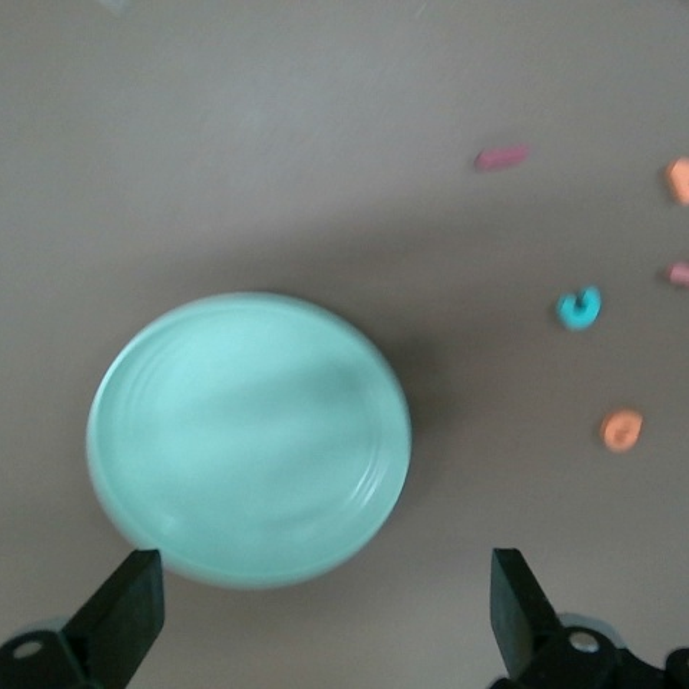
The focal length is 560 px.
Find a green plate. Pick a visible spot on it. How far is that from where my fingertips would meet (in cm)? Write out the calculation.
Where the fingertips would meet: pixel (328, 561), depth ≈ 16.4 cm
Green plate: pixel (249, 424), depth ≈ 36.3 cm
Ahead = object depth − fingertip depth = 36.3 − 16.4 = 19.9 cm
Right of the fingertips ≈ -6.4 cm
Down from the fingertips ≈ -1.5 cm
Distance = √(ahead² + right² + down²) = √(19.9² + (-6.4)² + (-1.5)²) = 21.0 cm
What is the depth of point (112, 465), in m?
0.347
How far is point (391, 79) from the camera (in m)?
0.313
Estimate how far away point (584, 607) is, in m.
0.436
